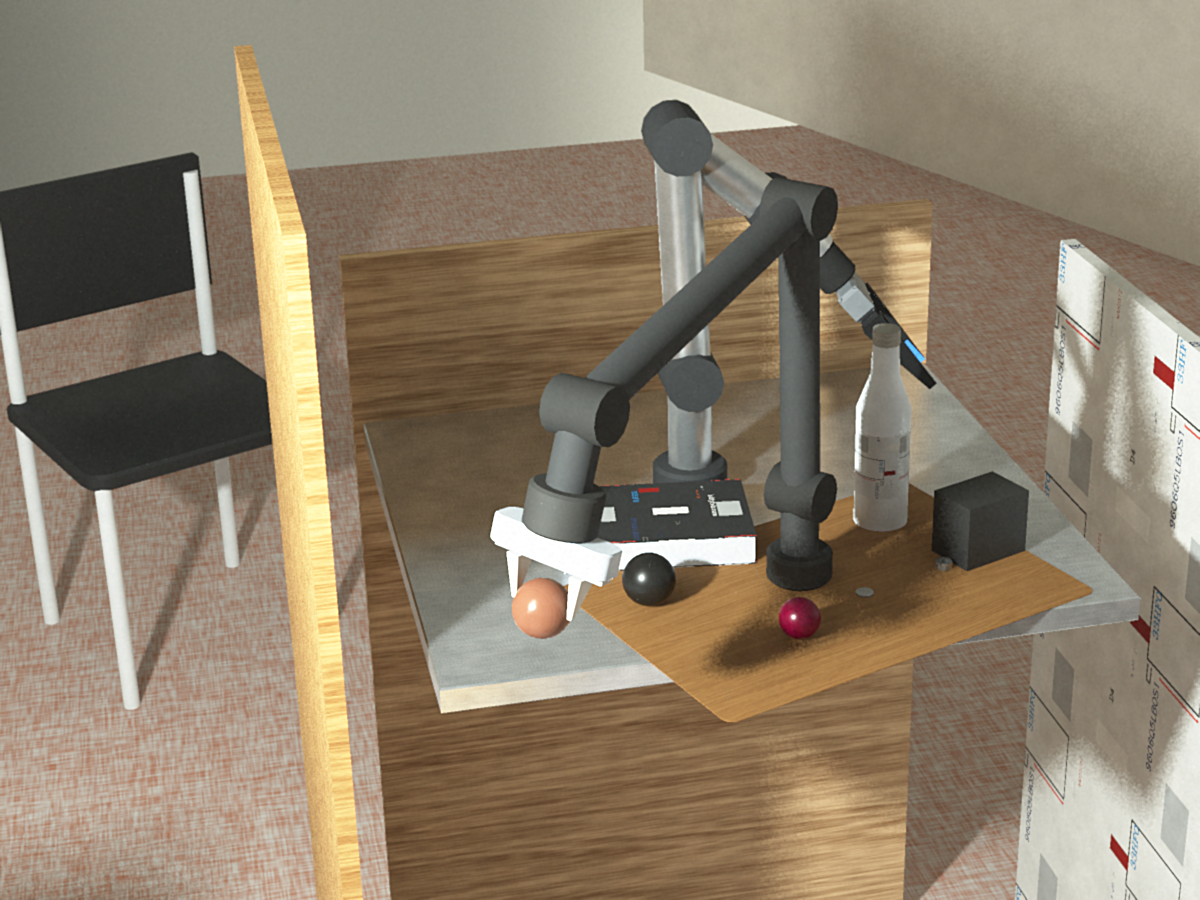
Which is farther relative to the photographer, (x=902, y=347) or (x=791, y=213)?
(x=902, y=347)

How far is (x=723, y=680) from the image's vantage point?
2.134 metres

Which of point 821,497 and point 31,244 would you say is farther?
point 31,244

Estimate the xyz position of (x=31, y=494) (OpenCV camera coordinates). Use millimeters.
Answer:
(-1054, 83, 4021)

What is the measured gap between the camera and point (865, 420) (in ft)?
7.770

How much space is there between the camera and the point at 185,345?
5406 millimetres

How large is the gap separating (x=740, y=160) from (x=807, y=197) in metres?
0.286

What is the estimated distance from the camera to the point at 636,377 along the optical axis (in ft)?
6.216

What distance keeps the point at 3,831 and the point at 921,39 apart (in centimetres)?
391.8

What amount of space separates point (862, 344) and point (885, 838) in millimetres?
793

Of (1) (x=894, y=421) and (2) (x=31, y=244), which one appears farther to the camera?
(2) (x=31, y=244)

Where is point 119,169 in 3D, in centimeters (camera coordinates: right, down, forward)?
(-86.8, -50.7, 391.8)

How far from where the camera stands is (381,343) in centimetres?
269.9

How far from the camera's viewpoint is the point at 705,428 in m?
2.475

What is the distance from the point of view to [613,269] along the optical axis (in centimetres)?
272.5

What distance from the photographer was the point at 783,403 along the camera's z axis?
2222 millimetres

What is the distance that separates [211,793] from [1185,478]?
1783mm

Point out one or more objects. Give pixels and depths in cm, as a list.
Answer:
- ball (648, 579): 223.9 cm
